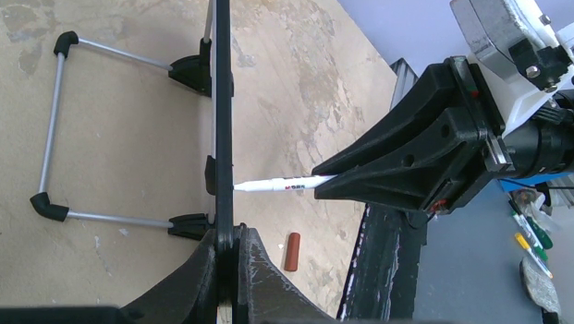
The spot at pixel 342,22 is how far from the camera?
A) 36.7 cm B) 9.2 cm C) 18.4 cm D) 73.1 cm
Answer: D) 73.1 cm
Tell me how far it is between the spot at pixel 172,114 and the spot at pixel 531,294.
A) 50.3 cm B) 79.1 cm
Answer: B) 79.1 cm
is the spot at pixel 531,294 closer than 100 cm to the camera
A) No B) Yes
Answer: B) Yes
